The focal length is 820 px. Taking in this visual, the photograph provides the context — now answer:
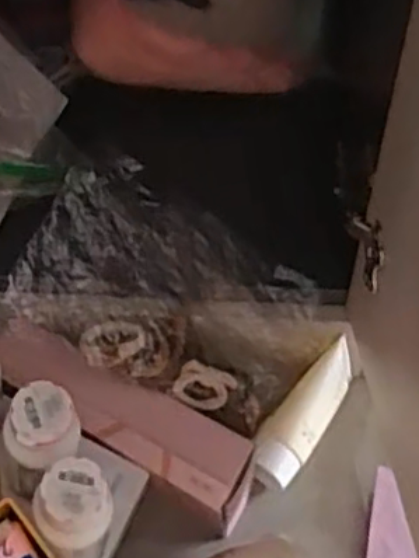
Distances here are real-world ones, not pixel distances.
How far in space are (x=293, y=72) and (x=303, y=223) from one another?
0.182 metres

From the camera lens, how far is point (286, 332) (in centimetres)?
70.7

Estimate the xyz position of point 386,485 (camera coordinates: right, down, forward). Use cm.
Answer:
(13.7, 15.9, 68.4)

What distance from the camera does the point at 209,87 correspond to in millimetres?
824

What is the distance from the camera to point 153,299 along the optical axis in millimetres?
679

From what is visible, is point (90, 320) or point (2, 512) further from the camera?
point (90, 320)

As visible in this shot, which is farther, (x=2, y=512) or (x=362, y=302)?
(x=362, y=302)

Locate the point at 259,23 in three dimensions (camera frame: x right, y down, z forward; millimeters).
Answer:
(48, -240, 751)

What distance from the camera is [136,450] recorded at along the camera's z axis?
25.34 inches

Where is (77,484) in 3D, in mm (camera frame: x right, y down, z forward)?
(-80, 122, 509)

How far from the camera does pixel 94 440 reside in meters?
0.645

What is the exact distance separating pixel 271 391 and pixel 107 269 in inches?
7.04

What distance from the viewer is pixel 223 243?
665mm

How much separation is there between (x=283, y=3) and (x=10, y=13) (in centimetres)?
29.6

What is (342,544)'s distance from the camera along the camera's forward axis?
0.684 metres

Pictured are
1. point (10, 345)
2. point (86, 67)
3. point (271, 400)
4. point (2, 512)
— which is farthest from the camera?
point (86, 67)

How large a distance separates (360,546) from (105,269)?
294mm

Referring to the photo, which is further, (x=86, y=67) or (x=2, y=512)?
(x=86, y=67)

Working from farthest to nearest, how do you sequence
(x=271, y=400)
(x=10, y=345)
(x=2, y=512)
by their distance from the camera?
1. (x=271, y=400)
2. (x=10, y=345)
3. (x=2, y=512)

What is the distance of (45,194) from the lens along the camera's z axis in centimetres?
70.9

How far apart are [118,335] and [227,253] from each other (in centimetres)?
11.0

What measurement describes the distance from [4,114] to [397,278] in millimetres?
368

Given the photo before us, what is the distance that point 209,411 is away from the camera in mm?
685
